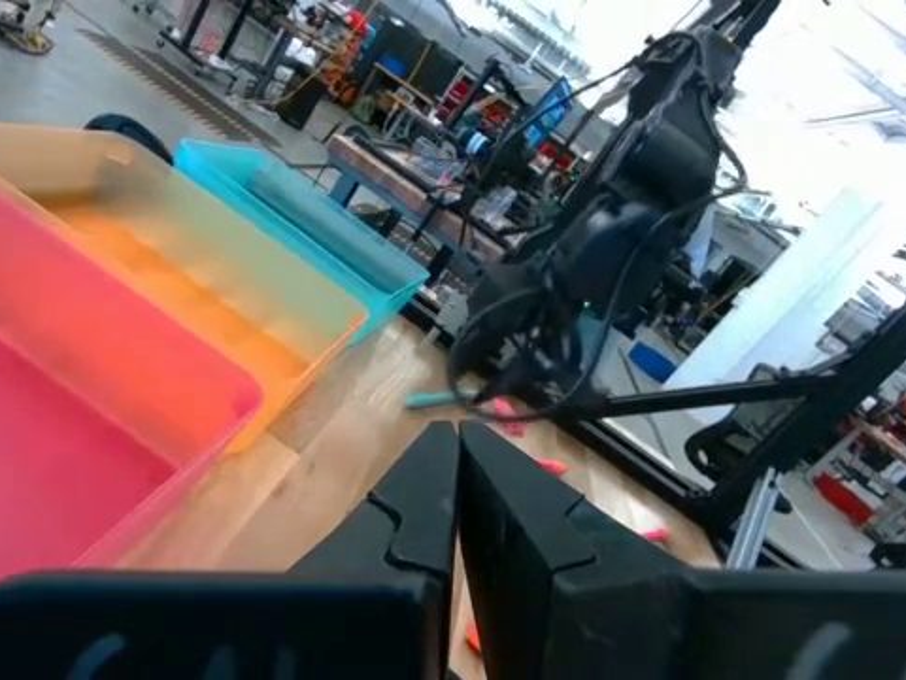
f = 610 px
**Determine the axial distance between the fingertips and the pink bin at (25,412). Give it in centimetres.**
17.1

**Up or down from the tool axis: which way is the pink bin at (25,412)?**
down

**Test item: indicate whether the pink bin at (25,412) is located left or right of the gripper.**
left

